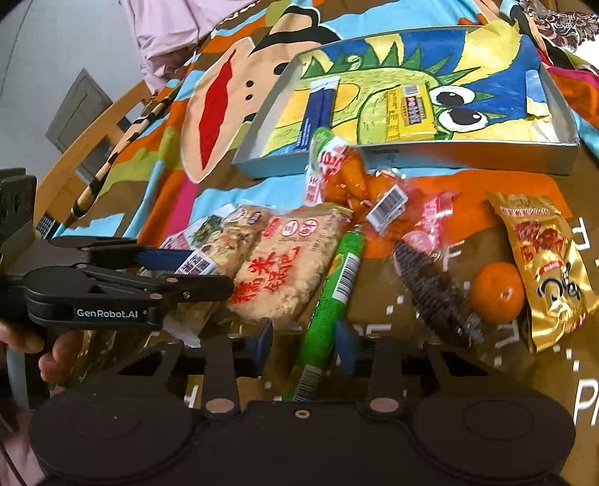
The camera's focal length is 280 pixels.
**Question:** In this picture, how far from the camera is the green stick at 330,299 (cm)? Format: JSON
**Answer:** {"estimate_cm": 17.1}

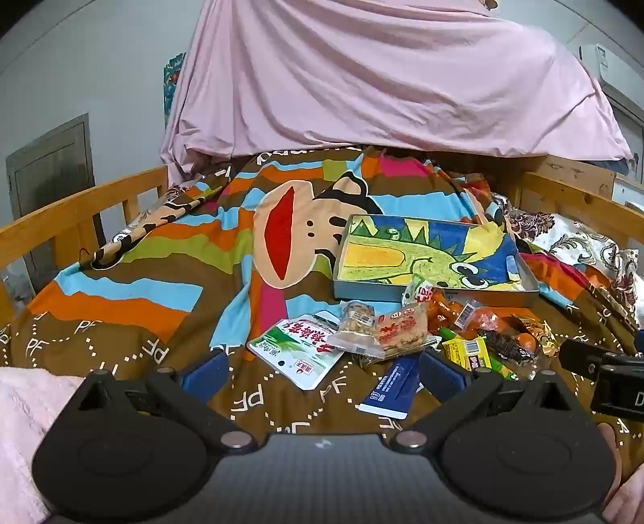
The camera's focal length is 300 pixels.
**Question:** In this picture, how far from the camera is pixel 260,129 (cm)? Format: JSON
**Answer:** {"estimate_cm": 84.5}

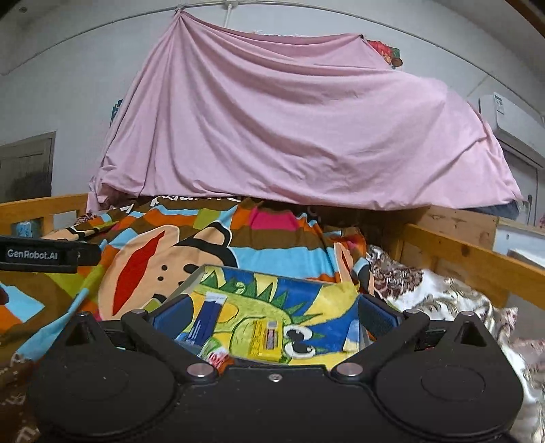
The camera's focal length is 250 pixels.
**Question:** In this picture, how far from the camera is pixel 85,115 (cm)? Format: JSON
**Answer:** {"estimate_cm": 99.9}

